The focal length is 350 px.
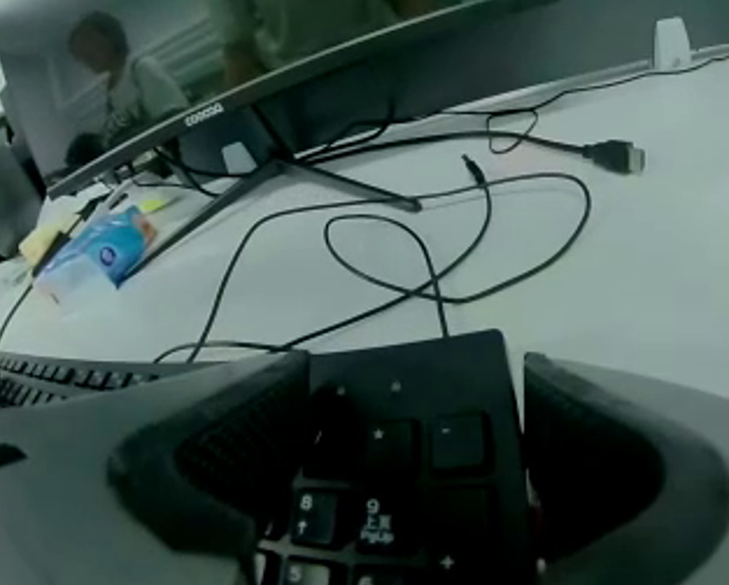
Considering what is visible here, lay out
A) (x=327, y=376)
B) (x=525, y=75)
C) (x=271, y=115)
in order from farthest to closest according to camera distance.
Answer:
(x=271, y=115) → (x=525, y=75) → (x=327, y=376)

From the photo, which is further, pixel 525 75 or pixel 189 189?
pixel 189 189

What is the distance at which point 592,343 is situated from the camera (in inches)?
4.93

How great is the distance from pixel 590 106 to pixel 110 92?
469mm

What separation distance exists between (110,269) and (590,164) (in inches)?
17.81

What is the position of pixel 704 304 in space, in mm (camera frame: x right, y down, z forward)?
(134, 15, 108)

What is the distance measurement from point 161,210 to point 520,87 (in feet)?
1.726

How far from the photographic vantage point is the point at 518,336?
14.3 cm

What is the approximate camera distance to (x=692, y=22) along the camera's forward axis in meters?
0.195

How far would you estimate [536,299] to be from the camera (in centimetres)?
15.1

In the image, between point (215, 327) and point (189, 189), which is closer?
point (215, 327)

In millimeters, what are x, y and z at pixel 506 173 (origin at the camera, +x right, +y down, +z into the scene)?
(102, -81, 227)

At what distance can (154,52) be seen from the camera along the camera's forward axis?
0.797 ft

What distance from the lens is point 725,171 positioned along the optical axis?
0.445ft

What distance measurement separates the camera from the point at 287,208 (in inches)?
12.82

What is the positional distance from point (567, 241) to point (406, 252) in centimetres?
9.3

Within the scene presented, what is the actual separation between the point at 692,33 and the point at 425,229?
1.220 ft

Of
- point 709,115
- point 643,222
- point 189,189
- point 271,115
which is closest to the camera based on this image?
point 643,222

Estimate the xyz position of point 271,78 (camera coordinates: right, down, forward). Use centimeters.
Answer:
(-7.9, -16.3, 24.0)

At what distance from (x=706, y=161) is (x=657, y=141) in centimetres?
4.4

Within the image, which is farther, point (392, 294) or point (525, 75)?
point (525, 75)

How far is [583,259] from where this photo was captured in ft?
0.498

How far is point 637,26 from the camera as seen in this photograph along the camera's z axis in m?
0.221
